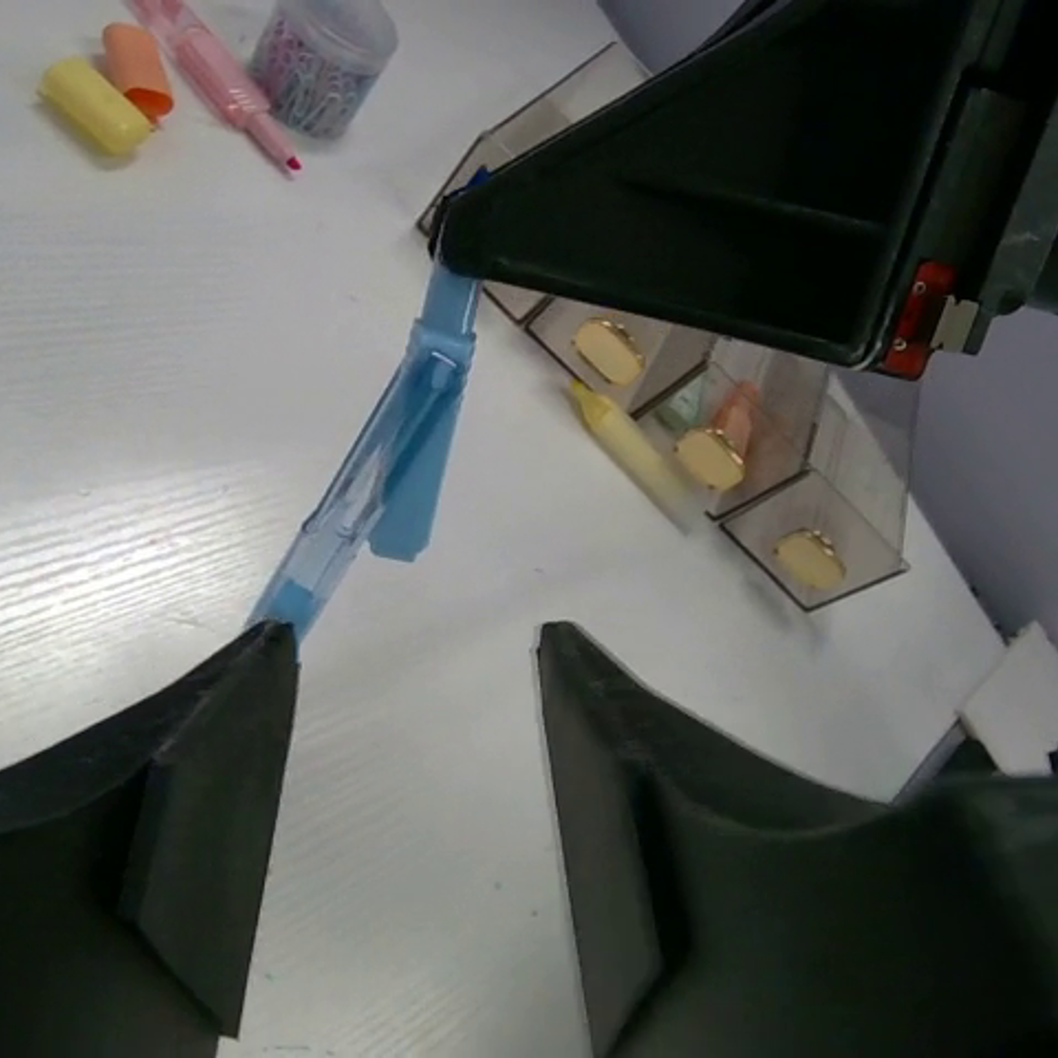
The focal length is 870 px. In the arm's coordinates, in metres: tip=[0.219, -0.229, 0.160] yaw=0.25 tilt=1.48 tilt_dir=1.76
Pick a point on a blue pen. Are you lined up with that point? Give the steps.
Blue pen: pixel (386, 452)
Going straight down, the gripper lands at: (158, 829)
Offset right in the picture ≈ -0.005 m (measured in the arm's xy plane; from this camera angle, the point appears right of the landing spot)
Offset up in the picture ≈ 0.040 m
Picture right, in the arm's axes = (cos(yaw), sin(yaw)) = (cos(0.25), sin(0.25)) = (0.969, 0.247)
Picture up, in the arm's axes = (-sin(yaw), cos(yaw)) = (-0.247, 0.969)
Move = offset right × picture right + offset up × picture up = -0.005 × (0.969, 0.247) + 0.040 × (-0.247, 0.969) = (-0.015, 0.038) m
New position = tip + move = (0.219, -0.229) + (-0.015, 0.038) = (0.204, -0.191) m
Distance to move = √((-0.015)² + 0.038²) = 0.041 m
Lined up (within 0.02 m)? 0.041 ≥ 0.02, so no
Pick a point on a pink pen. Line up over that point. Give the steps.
Pink pen: pixel (232, 87)
Going straight down, the gripper lands at: (158, 829)
Offset right in the picture ≈ -0.032 m (measured in the arm's xy plane; from this camera angle, the point appears right of the landing spot)
Offset up in the picture ≈ 0.331 m
Picture right, in the arm's axes = (cos(yaw), sin(yaw)) = (cos(0.25), sin(0.25)) = (0.969, 0.247)
Picture up, in the arm's axes = (-sin(yaw), cos(yaw)) = (-0.247, 0.969)
Move = offset right × picture right + offset up × picture up = -0.032 × (0.969, 0.247) + 0.331 × (-0.247, 0.969) = (-0.113, 0.313) m
New position = tip + move = (0.219, -0.229) + (-0.113, 0.313) = (0.106, 0.084) m
Distance to move = √((-0.113)² + 0.313²) = 0.333 m
Lined up before moving (within 0.02 m)? 0.333 ≥ 0.02, so no
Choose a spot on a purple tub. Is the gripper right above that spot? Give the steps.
Purple tub: pixel (320, 34)
Going straight down, the gripper lands at: (158, 829)
Offset right in the picture ≈ -0.004 m
Offset up in the picture ≈ 0.347 m
Picture right, in the arm's axes = (cos(yaw), sin(yaw)) = (cos(0.25), sin(0.25)) = (0.969, 0.247)
Picture up, in the arm's axes = (-sin(yaw), cos(yaw)) = (-0.247, 0.969)
Move = offset right × picture right + offset up × picture up = -0.004 × (0.969, 0.247) + 0.347 × (-0.247, 0.969) = (-0.090, 0.335) m
New position = tip + move = (0.219, -0.229) + (-0.090, 0.335) = (0.129, 0.106) m
Distance to move = √((-0.090)² + 0.335²) = 0.347 m
Lined up (within 0.02 m)? 0.347 ≥ 0.02, so no
